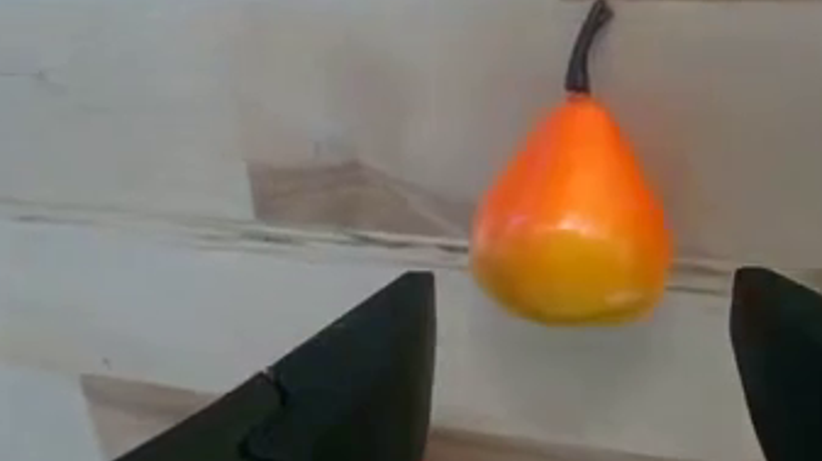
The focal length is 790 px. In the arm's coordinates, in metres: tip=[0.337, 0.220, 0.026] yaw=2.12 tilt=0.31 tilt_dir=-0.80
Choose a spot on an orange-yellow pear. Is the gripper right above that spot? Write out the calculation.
Orange-yellow pear: pixel (569, 237)
Spot straight below the gripper: (606, 279)
Offset right in the image: about -0.006 m
Offset up in the image: about 0.005 m
Image right, in the arm's axes = (cos(yaw), sin(yaw)) = (cos(2.12), sin(2.12)) = (-0.522, 0.853)
Image up, in the arm's axes = (-sin(yaw), cos(yaw)) = (-0.853, -0.522)
Move = offset right * image right + offset up * image up = -0.006 * (-0.522, 0.853) + 0.005 * (-0.853, -0.522) = (-0.001, -0.008) m
Goal = tip + move = (0.337, 0.220) + (-0.001, -0.008) = (0.336, 0.212) m
Distance to move = sqrt((-0.001)^2 + (-0.008)^2) = 0.008 m
Lined up (within 0.02 m)? 0.008 < 0.02, so yes
